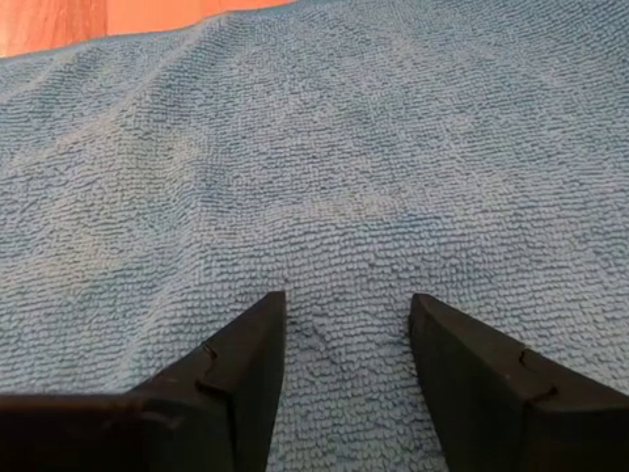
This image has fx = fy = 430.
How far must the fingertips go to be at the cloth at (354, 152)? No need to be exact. about 5 cm
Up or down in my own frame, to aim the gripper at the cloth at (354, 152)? up
